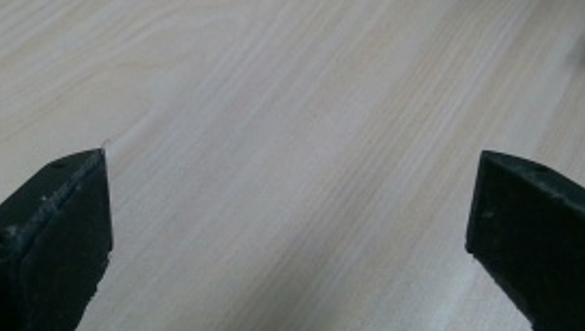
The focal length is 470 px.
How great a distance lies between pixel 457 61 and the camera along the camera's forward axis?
0.201 meters

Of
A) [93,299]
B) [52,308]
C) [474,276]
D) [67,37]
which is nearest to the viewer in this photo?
[52,308]

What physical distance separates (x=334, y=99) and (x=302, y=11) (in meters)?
0.047

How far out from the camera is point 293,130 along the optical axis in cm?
17.5

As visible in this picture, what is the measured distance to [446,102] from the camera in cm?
19.0

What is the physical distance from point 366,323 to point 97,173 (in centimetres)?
9.7

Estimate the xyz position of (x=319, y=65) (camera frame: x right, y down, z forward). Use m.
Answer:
(0.011, -0.041, 0.190)

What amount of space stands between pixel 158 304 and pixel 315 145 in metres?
0.077

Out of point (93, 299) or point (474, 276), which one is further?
point (474, 276)

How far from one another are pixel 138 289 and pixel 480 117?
0.142 m

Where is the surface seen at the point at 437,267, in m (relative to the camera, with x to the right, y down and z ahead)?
(0.047, 0.033, 0.158)

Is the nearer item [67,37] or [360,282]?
[360,282]

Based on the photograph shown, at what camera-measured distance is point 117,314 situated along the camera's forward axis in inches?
5.38

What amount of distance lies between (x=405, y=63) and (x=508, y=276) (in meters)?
0.123

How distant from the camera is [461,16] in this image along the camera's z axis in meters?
0.214

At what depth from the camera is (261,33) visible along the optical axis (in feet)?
0.636

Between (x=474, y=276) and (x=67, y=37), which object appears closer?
(x=474, y=276)

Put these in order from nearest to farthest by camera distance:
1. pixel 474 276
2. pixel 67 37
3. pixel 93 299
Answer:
pixel 93 299
pixel 474 276
pixel 67 37

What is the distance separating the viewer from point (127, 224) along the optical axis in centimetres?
14.9

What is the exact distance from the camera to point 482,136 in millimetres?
185

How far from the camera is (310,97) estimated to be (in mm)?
182

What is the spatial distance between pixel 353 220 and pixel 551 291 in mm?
83

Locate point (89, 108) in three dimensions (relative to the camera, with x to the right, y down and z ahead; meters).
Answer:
(-0.075, -0.021, 0.166)
